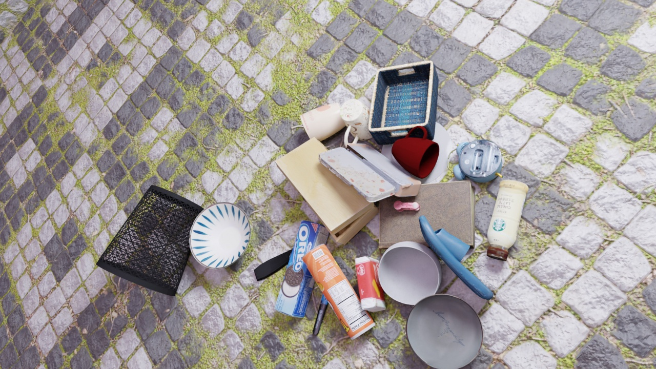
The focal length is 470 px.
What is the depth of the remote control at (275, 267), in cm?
120.0
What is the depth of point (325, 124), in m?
1.190
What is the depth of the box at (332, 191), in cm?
113.8
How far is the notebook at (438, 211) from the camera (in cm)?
104.8
